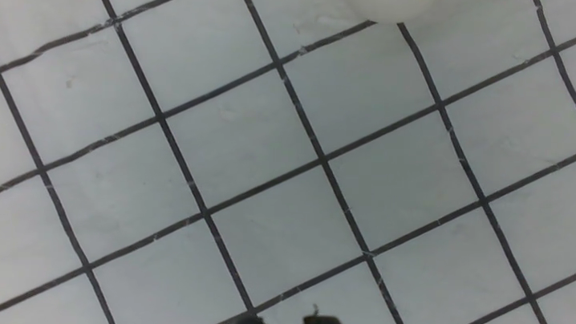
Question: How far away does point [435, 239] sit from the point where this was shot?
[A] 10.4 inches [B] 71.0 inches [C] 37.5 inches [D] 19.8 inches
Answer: [A] 10.4 inches

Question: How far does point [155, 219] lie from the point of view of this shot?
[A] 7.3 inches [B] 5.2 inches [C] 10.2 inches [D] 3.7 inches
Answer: [C] 10.2 inches

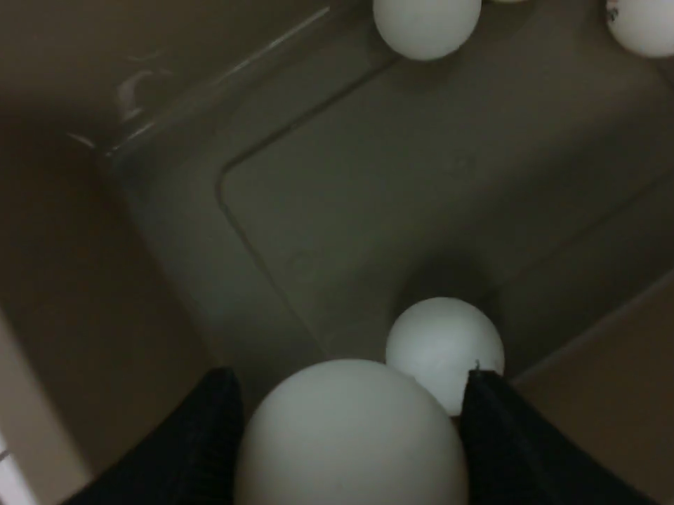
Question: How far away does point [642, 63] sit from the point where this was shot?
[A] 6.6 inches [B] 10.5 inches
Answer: [B] 10.5 inches

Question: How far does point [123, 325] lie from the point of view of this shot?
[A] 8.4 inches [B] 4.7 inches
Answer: [A] 8.4 inches

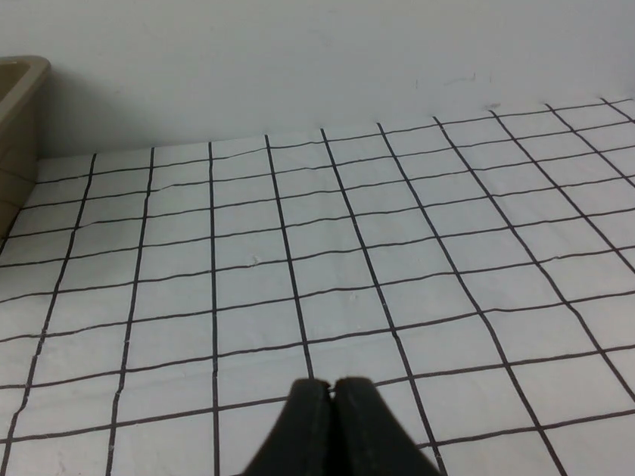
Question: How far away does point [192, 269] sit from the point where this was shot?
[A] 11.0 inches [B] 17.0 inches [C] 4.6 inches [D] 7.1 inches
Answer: [B] 17.0 inches

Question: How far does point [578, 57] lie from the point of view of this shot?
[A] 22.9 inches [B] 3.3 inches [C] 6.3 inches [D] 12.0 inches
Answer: [A] 22.9 inches

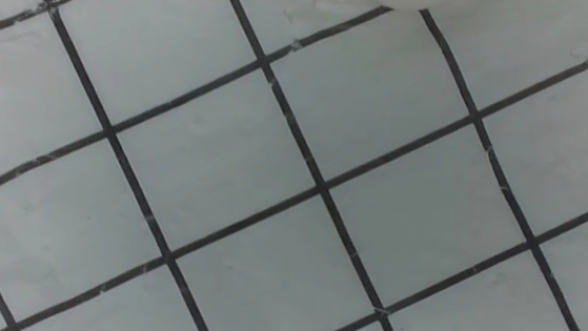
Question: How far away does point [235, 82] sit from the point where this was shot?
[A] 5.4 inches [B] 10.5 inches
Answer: [B] 10.5 inches

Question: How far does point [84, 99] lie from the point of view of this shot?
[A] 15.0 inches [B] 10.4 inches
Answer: [B] 10.4 inches

